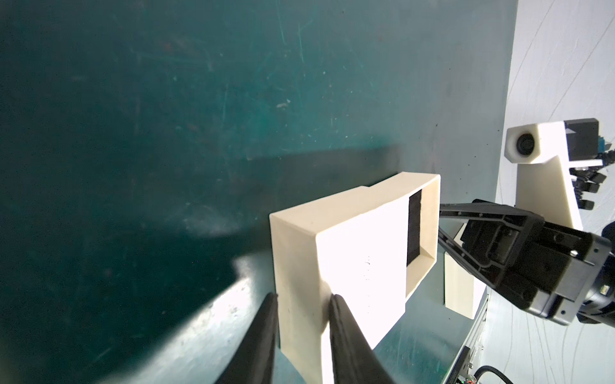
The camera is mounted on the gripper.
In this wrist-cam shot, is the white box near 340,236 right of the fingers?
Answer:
Yes.
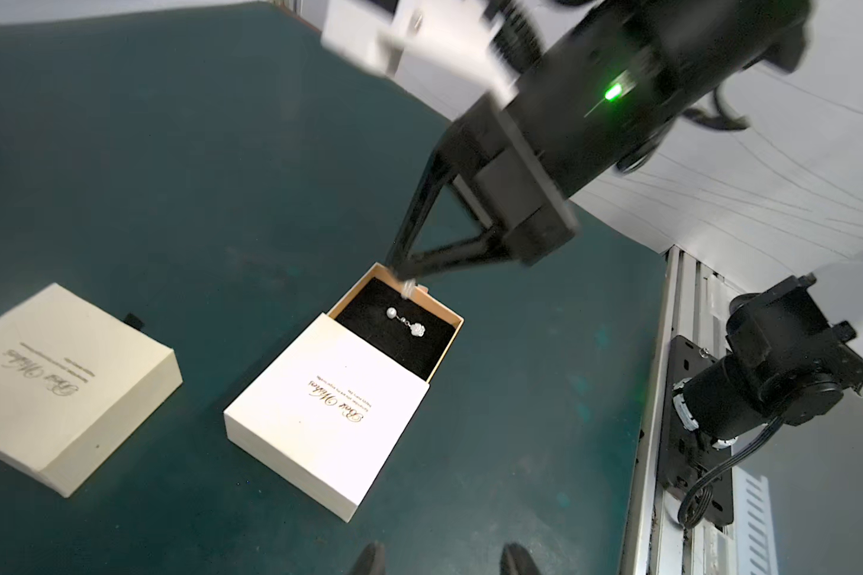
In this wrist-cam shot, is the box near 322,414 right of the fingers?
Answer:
No.
